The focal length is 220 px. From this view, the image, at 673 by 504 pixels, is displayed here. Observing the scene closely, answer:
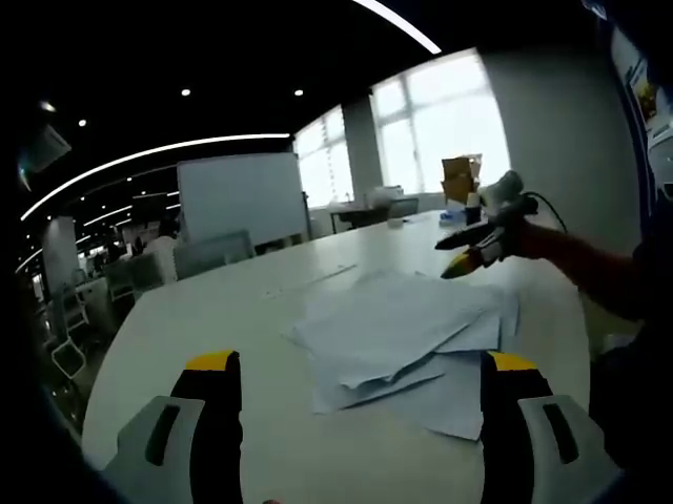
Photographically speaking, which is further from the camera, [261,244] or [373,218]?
[373,218]

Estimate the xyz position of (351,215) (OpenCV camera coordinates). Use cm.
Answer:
(-6.2, -52.9, 312.1)

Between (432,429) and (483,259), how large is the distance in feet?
0.76

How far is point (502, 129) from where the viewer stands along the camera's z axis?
1.66 metres

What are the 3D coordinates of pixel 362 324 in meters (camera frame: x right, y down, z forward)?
(0.009, 0.110, 0.327)

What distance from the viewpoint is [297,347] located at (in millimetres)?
287

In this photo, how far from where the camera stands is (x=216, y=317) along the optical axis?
39.6 centimetres

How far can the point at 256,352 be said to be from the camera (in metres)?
0.28

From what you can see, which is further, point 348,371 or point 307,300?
point 307,300

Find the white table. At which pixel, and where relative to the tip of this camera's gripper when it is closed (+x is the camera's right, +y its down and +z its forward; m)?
(264,315), offset (-0.177, 0.072, 0.272)

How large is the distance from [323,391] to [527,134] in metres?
2.52

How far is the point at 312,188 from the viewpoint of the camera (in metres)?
4.25

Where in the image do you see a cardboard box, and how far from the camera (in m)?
(460, 177), 1.446 m

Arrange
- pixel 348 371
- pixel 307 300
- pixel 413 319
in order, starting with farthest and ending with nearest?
1. pixel 307 300
2. pixel 413 319
3. pixel 348 371

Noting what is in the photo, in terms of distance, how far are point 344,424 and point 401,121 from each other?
3.09 m

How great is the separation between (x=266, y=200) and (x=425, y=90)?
234.1 centimetres

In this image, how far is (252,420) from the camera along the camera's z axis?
0.16 meters

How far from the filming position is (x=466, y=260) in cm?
27.9

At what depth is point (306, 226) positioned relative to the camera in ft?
5.37
